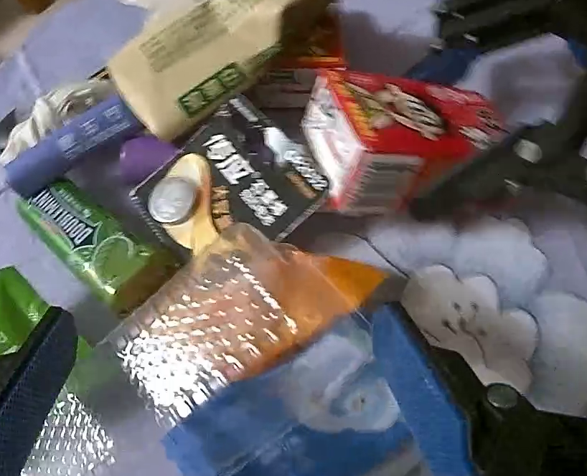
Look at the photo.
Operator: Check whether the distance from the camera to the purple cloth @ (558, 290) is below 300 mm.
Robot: yes
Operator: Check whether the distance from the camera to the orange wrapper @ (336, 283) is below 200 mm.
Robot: yes
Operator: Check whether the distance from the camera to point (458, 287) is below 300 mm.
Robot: yes
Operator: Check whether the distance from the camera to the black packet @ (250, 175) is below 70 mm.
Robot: no
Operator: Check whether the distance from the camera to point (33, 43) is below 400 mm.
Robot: yes
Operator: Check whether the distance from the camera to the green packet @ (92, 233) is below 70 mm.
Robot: no
